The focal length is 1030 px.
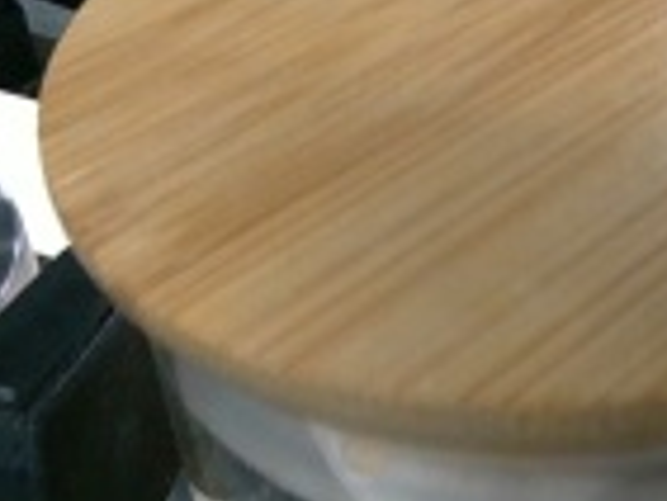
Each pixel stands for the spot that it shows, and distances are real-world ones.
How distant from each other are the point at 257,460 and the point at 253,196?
14 millimetres

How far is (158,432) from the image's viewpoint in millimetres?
87

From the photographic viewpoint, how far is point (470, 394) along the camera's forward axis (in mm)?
39

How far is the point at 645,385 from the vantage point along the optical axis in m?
0.038

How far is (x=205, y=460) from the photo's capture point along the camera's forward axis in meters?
0.063

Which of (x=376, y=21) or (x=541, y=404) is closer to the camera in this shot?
(x=541, y=404)

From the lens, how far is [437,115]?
0.168 feet

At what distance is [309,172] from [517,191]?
1.0 centimetres

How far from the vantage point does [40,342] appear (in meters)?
0.077

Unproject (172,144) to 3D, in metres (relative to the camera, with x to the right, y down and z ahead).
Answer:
(-0.008, -0.005, 0.053)

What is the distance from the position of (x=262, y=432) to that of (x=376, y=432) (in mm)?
11

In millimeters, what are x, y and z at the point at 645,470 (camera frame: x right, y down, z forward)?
(14, 10, 44)

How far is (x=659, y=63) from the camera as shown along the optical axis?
52 mm

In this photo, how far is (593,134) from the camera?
4.9 centimetres

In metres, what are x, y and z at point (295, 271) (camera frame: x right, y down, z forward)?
(-0.002, 0.001, 0.045)

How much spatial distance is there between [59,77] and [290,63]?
0.043 feet

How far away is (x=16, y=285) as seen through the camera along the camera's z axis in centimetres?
13.3

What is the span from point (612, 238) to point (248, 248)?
0.016 metres

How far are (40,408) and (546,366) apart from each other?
4.1cm
